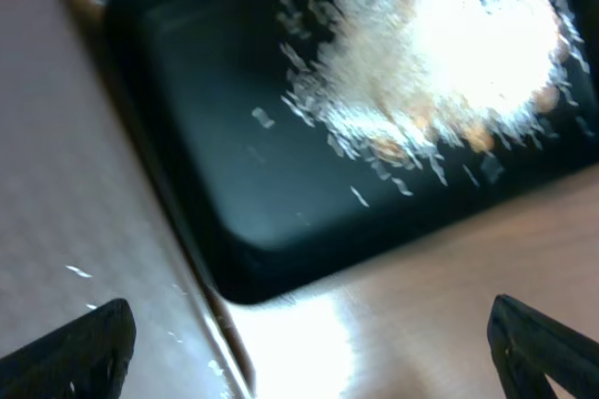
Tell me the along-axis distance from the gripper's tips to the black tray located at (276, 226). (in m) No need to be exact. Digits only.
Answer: 0.13
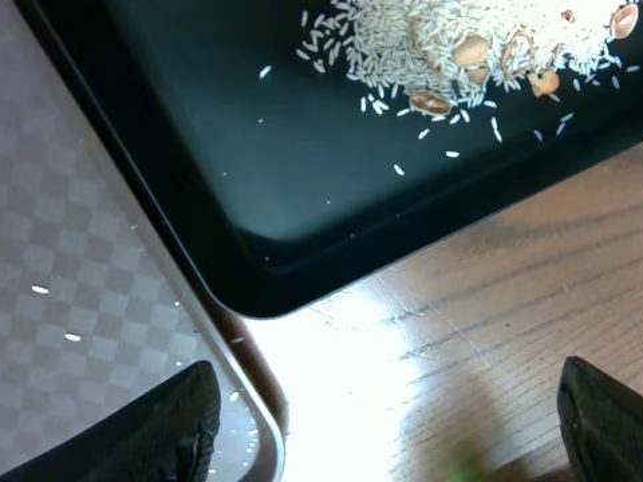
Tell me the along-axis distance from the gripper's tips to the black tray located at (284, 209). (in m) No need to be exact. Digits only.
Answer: 0.13
